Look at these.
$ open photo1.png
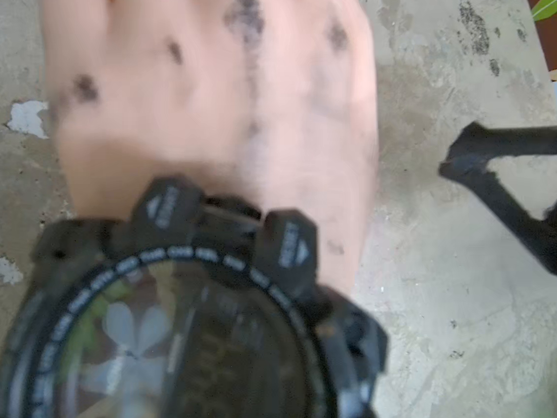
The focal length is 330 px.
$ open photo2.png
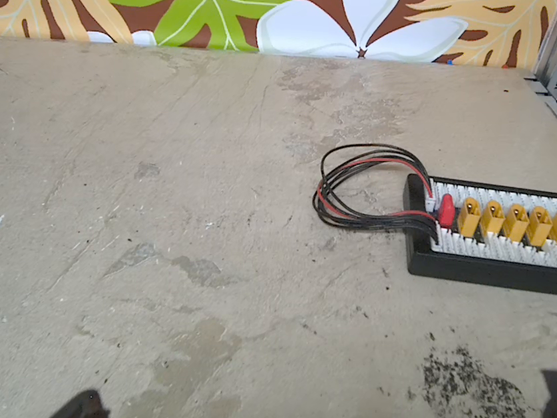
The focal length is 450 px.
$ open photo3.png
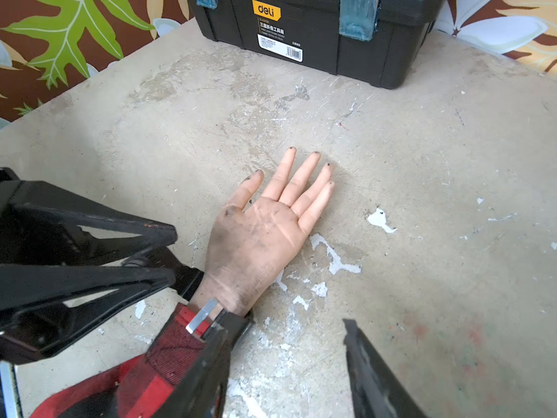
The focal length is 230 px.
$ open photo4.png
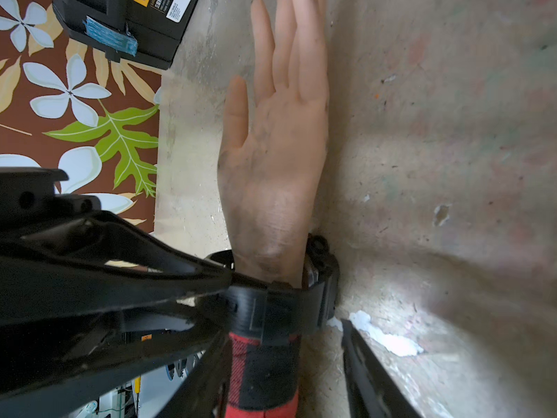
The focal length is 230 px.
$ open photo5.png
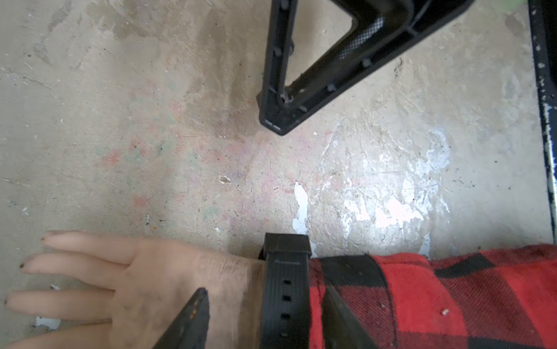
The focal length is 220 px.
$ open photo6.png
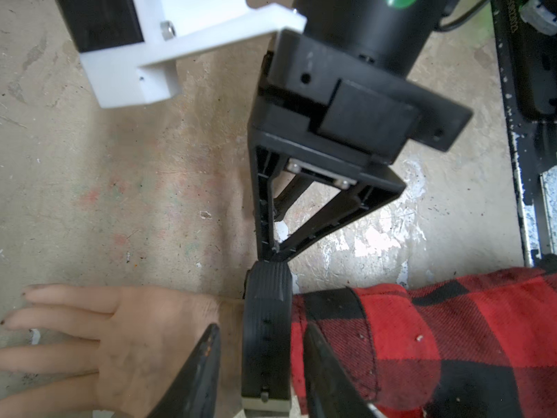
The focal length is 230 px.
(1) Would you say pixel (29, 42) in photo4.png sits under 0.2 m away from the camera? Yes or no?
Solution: no
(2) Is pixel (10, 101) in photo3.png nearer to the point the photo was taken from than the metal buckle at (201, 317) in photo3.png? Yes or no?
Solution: no
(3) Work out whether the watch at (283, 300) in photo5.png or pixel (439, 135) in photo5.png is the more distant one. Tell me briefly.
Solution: Looks like pixel (439, 135) in photo5.png.
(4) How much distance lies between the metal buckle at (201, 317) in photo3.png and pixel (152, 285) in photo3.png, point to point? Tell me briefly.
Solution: Approximately 0.054 m.
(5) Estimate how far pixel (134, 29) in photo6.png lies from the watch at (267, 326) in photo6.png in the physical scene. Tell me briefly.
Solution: About 0.122 m apart.
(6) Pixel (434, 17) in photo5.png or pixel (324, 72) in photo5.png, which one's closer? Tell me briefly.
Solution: Pixel (434, 17) in photo5.png, it seems.
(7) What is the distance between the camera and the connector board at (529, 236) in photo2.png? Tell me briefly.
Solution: About 0.259 m from the camera.
